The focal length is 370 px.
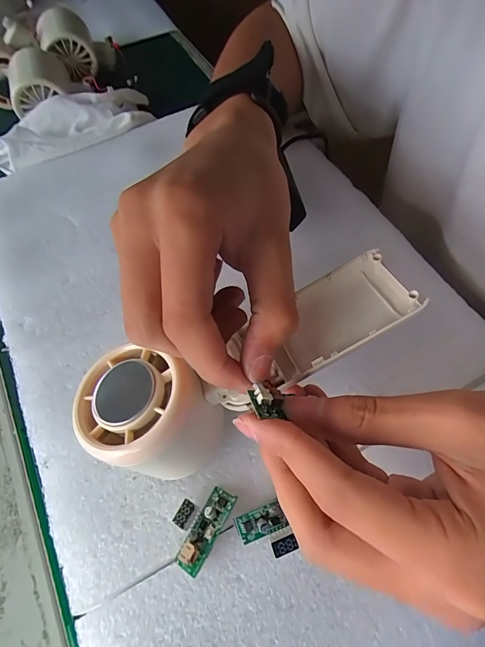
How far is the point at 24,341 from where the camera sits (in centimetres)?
24.3

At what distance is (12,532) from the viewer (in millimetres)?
218

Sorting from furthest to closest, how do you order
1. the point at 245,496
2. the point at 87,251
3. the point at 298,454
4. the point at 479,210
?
1. the point at 87,251
2. the point at 479,210
3. the point at 245,496
4. the point at 298,454

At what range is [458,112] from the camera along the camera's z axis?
0.224 metres

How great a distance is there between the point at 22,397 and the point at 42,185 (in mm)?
187

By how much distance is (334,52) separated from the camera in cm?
27.3

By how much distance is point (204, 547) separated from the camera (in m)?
0.176

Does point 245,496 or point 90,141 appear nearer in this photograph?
point 245,496

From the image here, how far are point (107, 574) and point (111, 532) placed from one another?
17mm

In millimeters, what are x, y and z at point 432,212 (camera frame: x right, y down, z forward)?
(142, -83, 279)

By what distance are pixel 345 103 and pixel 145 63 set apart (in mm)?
273

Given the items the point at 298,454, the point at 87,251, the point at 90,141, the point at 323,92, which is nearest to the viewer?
the point at 298,454

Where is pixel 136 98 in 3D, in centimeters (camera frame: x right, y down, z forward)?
(-11.0, -23.3, 38.8)

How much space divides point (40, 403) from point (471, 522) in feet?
0.711

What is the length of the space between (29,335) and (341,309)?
19.8 cm

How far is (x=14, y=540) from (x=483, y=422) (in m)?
0.248

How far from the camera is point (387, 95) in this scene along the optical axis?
0.269m

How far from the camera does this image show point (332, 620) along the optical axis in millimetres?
168

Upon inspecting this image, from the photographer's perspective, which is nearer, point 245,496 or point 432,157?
point 245,496

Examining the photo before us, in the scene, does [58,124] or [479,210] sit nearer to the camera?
[479,210]

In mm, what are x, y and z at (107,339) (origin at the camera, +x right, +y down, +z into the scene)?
(-86, 10, 238)

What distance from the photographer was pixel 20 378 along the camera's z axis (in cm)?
22.9

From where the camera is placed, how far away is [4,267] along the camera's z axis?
273mm
